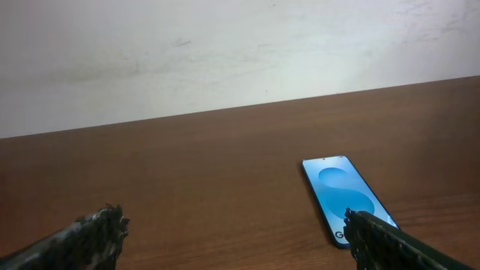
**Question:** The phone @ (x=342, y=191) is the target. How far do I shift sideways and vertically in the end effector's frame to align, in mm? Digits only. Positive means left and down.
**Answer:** [-140, 142]

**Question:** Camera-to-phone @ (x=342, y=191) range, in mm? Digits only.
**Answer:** 331

